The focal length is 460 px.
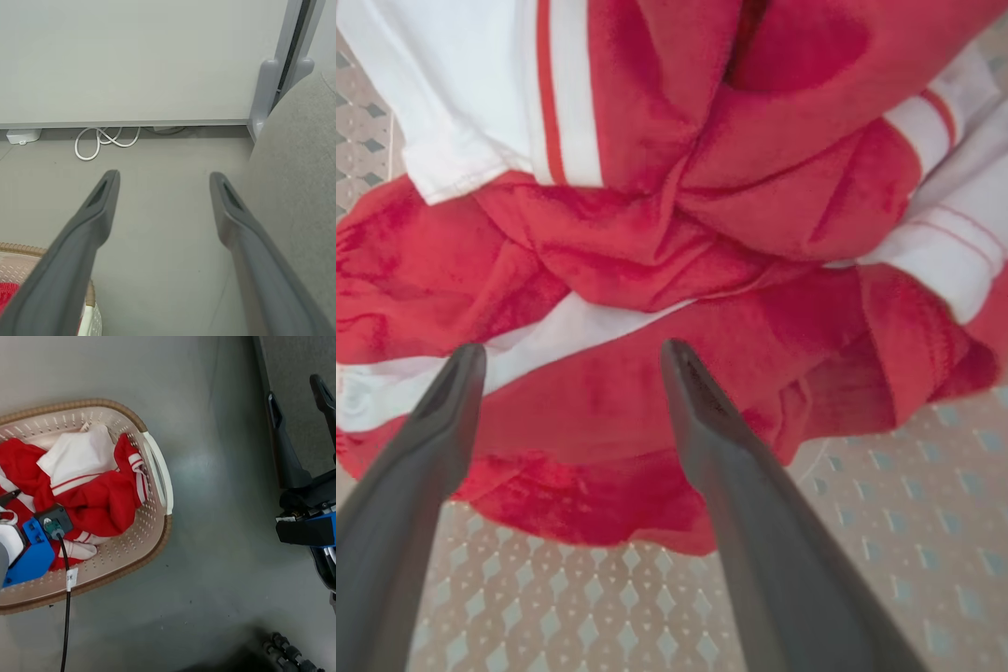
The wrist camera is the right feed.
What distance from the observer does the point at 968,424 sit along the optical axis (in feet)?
0.426

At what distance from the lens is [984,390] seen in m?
0.124

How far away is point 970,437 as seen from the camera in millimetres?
129

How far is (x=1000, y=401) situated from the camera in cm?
12.2

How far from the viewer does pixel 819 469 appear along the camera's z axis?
180mm

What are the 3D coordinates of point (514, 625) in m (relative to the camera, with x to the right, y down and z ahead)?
(-0.046, 0.086, 0.130)

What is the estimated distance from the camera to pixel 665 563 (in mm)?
169

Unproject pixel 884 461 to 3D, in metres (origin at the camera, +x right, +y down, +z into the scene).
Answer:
(0.065, 0.039, 0.156)

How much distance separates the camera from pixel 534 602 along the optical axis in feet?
0.458

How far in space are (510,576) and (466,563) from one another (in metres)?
0.015

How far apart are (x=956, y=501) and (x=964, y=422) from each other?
21mm

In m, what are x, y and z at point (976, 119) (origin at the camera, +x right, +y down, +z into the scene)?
(0.075, -0.054, 0.123)

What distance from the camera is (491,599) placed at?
0.442 feet

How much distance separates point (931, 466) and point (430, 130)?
17.0 cm

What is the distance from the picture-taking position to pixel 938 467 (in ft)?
0.451
